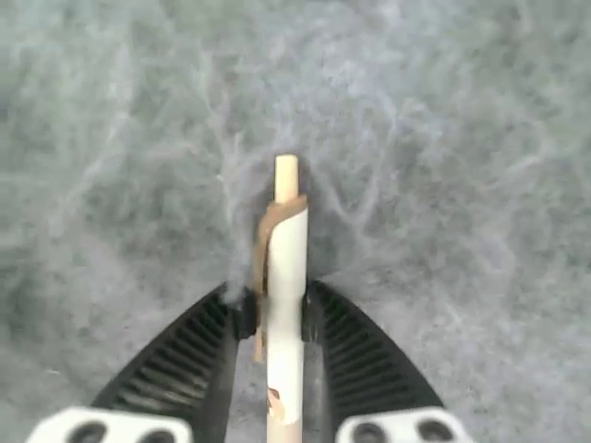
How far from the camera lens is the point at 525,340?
12.3cm

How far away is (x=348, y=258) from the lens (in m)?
0.12

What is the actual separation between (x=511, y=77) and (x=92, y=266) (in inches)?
4.79

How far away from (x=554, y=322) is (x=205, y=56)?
0.12 meters

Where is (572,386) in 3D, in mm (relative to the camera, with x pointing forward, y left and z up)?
(127, -82, -50)

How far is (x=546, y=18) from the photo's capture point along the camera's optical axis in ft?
0.31

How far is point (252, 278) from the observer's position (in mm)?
118

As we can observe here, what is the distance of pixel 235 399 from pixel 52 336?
2.36 inches

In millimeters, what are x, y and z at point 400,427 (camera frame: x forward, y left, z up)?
(74, -17, -36)

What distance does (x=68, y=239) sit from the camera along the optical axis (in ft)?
0.39

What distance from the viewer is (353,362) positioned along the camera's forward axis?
0.10 m

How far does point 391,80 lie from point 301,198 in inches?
1.43

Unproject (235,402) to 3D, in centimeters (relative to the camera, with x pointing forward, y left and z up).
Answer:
(13.5, 2.2, -5.8)

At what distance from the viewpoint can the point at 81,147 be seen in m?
0.11

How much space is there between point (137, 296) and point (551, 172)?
11.9 cm

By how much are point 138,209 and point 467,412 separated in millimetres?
117

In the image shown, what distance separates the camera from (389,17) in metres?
0.10

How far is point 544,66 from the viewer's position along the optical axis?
9.8 centimetres
